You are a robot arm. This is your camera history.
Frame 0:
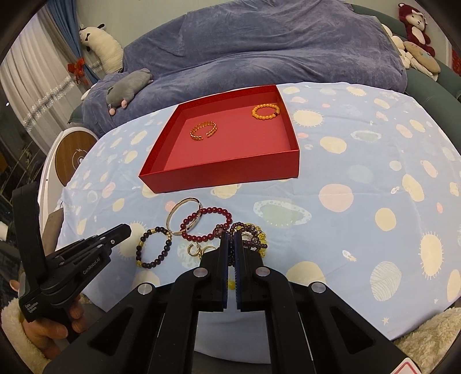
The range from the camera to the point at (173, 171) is 24.3 cm.
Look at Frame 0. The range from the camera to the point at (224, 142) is 32.7 cm.
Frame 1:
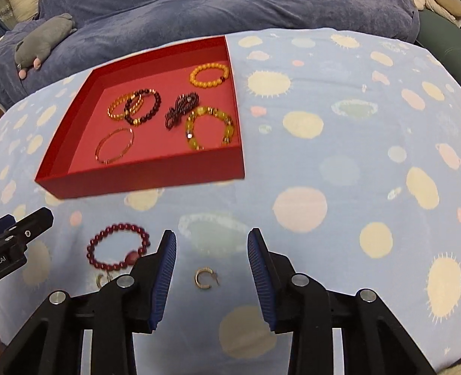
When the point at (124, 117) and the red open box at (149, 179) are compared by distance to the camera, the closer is the red open box at (149, 179).
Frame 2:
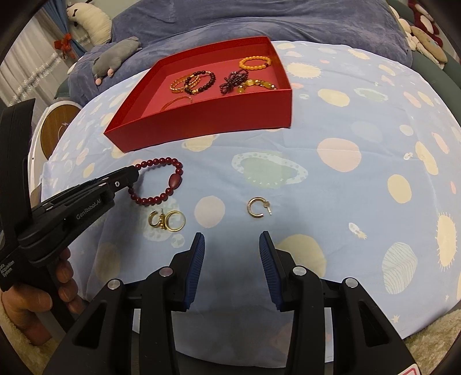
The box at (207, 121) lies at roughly 18.1 cm from the camera.
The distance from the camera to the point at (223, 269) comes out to 13.5 cm.
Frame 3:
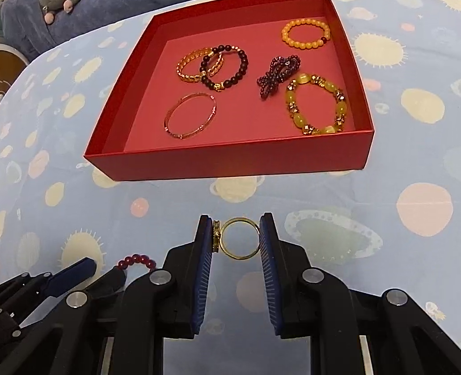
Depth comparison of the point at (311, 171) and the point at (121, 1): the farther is the point at (121, 1).
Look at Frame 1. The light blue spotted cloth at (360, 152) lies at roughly 22.5 cm from the camera.
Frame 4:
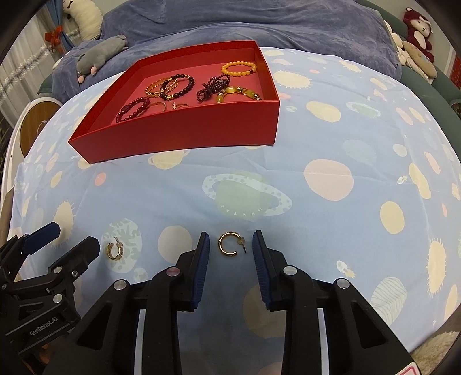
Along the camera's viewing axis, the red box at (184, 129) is 14.8 cm out.
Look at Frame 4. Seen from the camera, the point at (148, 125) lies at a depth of 14.0 cm.
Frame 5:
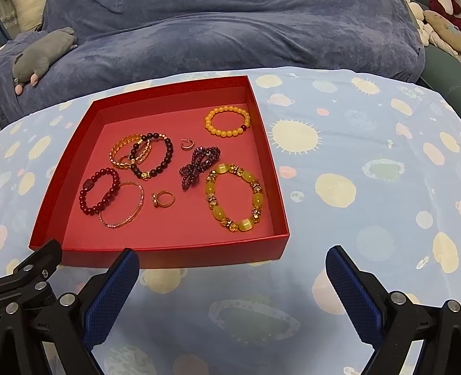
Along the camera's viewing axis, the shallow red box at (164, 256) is 16.6 cm out.
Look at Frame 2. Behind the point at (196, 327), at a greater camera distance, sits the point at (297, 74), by 11.6 cm.
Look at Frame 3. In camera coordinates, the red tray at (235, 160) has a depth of 20.9 cm.
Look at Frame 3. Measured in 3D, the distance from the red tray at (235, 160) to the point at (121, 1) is 93.9 cm.
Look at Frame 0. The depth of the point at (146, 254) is 23.0 cm.
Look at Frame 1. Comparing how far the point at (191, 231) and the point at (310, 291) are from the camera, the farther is the point at (191, 231).
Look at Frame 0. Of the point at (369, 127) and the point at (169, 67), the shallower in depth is the point at (369, 127).
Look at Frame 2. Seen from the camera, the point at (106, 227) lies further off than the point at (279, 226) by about 4.1 cm.
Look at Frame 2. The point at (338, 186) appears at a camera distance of 14.2 cm.
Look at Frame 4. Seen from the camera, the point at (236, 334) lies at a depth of 9.4 cm.
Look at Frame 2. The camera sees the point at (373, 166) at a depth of 13.9 cm.
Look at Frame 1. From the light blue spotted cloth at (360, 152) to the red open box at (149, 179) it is 22.2 cm.
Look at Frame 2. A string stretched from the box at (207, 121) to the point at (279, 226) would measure 13.0 cm.
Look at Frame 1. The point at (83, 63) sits 75.2 cm from the camera.
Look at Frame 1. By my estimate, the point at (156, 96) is 31.1 cm from the camera.
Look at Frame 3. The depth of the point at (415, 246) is 16.7 cm.
